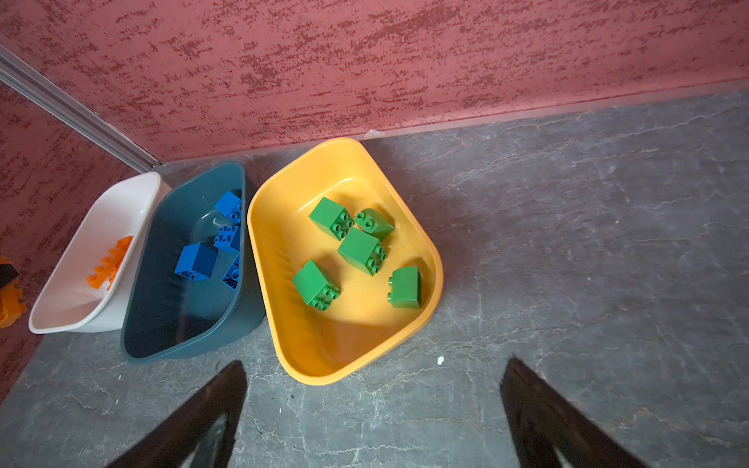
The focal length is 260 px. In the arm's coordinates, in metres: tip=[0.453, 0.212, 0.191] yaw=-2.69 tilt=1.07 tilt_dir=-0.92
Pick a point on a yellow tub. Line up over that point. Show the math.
Yellow tub: at (324, 348)
Where the gripper would land: (435, 394)
Offset right in the picture: about -0.108 m
Offset up in the picture: about 0.040 m
Picture right, in the arm's axes = (cos(yaw), sin(yaw)) = (cos(-2.69), sin(-2.69)) = (-0.900, -0.436)
Picture up, in the arm's axes = (-sin(yaw), cos(yaw)) = (0.436, -0.900)
Move = offset right * picture right + offset up * picture up = -0.108 * (-0.900, -0.436) + 0.040 * (0.436, -0.900) = (0.115, 0.011) m
Target = tip + move = (0.453, 0.212) + (0.115, 0.011) = (0.568, 0.223) m
Distance to move = sqrt(0.115^2 + 0.011^2) = 0.116 m
Lined up to begin with (within 0.02 m)? 0.116 >= 0.02, so no
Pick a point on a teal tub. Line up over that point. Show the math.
Teal tub: at (182, 324)
Where the gripper would land: (435, 394)
Offset right in the picture: about -0.324 m
Offset up in the picture: about 0.081 m
Picture right, in the arm's axes = (cos(yaw), sin(yaw)) = (cos(-2.69), sin(-2.69)) = (-0.900, -0.436)
Picture up, in the arm's axes = (-sin(yaw), cos(yaw)) = (0.436, -0.900)
Move = offset right * picture right + offset up * picture up = -0.324 * (-0.900, -0.436) + 0.081 * (0.436, -0.900) = (0.327, 0.068) m
Target = tip + move = (0.453, 0.212) + (0.327, 0.068) = (0.780, 0.280) m
Distance to move = sqrt(0.327^2 + 0.068^2) = 0.334 m
Lined up to begin with (within 0.02 m)? 0.334 >= 0.02, so no
